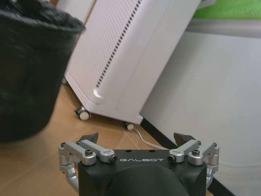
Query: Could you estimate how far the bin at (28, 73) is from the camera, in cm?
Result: Somewhere near 27.8 centimetres.
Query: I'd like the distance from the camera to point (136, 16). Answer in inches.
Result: About 24.8 inches from the camera.
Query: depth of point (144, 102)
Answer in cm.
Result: Depth: 84.2 centimetres.
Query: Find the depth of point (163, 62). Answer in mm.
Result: Roughly 796 millimetres.
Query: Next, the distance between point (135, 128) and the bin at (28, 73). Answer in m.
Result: Roughly 0.774 metres.
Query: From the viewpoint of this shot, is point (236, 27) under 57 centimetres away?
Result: No.
